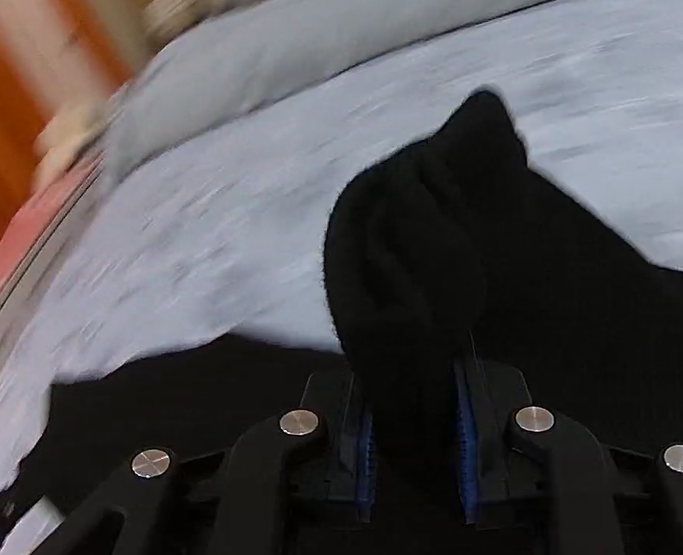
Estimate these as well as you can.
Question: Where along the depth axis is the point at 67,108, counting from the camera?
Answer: Close to 86.3 in.

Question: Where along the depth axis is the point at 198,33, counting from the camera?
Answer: Close to 47.2 in.

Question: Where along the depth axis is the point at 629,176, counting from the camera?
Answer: Close to 13.4 in.

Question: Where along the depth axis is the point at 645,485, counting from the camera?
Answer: Close to 2.5 in.

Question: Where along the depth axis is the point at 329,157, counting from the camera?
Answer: Close to 25.5 in.

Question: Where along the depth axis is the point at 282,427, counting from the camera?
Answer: Close to 3.3 in.

